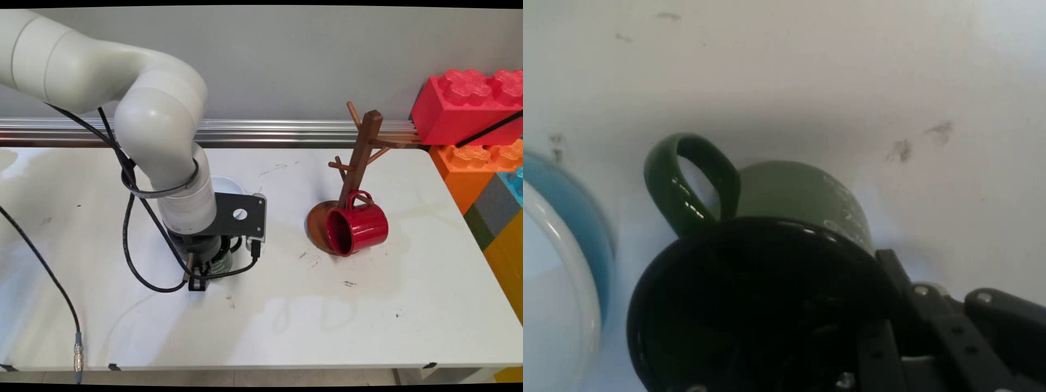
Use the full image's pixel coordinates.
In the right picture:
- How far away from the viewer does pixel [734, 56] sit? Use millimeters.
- 234 mm.
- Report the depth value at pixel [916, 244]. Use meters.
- 0.253 m.
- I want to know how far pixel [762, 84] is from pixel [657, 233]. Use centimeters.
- 9.6 cm.
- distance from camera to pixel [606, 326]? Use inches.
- 11.0 in.
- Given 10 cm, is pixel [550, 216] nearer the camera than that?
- No.
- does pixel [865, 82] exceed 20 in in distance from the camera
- No.
